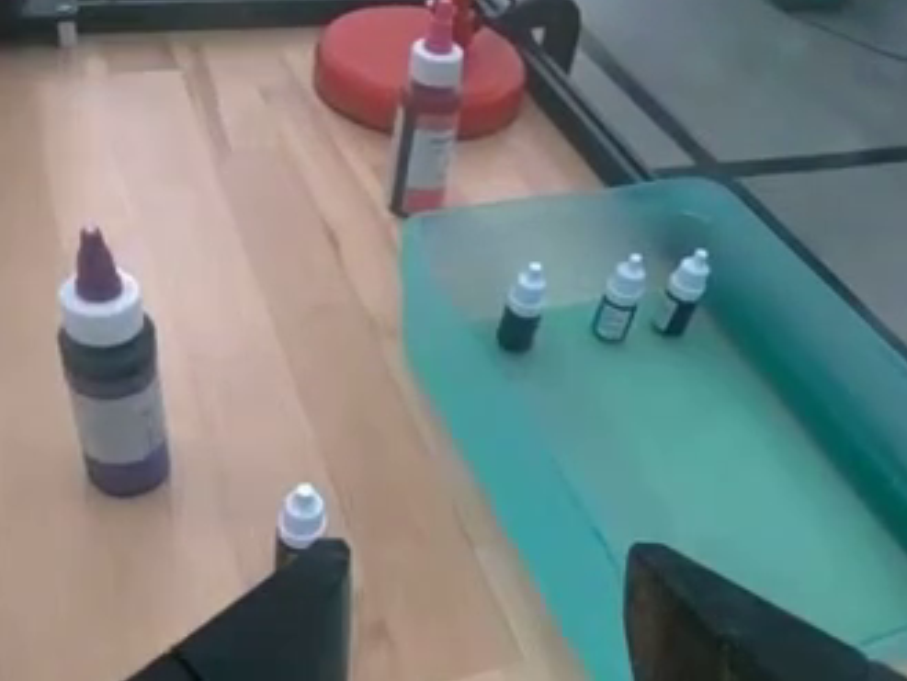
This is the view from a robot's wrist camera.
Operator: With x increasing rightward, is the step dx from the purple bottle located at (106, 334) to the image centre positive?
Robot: Yes
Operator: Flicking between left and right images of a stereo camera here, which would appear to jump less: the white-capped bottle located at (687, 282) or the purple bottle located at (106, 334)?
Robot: The white-capped bottle
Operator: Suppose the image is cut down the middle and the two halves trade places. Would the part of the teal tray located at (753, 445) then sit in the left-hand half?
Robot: Yes
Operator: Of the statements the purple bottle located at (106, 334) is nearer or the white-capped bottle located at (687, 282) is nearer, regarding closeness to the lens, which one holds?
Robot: The purple bottle is nearer
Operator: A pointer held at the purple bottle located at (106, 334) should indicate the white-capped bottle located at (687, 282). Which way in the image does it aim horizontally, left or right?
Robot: Right
